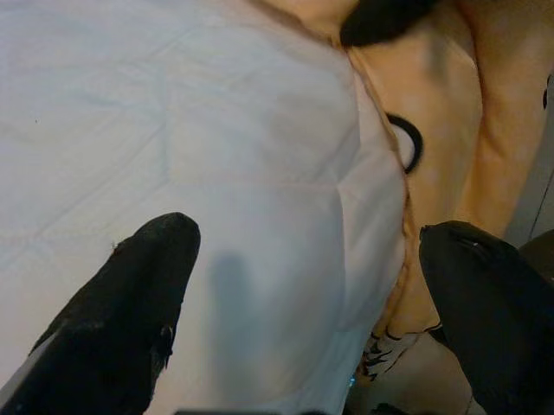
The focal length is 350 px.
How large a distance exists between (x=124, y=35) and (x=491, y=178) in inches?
10.54

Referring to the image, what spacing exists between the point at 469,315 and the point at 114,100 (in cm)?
20.5

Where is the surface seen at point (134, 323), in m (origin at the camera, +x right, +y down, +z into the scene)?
(-0.027, 0.021, 0.066)

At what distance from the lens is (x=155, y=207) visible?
0.580 feet

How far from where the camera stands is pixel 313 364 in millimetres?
187

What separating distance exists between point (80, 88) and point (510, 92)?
277 mm

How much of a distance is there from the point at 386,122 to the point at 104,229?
17.0cm

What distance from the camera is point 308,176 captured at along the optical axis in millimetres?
197

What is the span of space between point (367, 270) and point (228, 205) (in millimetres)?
93

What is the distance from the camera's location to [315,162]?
0.200 meters

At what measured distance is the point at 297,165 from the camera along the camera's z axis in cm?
19.6

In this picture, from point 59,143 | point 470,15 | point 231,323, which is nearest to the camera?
point 231,323

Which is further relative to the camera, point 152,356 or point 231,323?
point 231,323

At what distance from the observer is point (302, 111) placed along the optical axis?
20.6cm

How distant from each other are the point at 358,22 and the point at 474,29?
86 millimetres

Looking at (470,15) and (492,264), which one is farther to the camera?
(470,15)

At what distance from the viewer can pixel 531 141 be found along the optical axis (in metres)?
0.249

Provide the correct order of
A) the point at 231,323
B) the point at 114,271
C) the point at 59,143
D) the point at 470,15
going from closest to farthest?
the point at 114,271 < the point at 231,323 < the point at 59,143 < the point at 470,15

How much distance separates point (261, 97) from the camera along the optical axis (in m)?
0.205

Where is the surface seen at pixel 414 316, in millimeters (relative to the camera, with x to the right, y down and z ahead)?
(110, 88, 294)

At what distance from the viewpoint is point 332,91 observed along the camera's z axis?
0.703ft

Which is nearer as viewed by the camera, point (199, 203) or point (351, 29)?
point (199, 203)

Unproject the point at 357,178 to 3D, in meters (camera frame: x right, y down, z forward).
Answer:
(0.045, -0.018, 0.209)
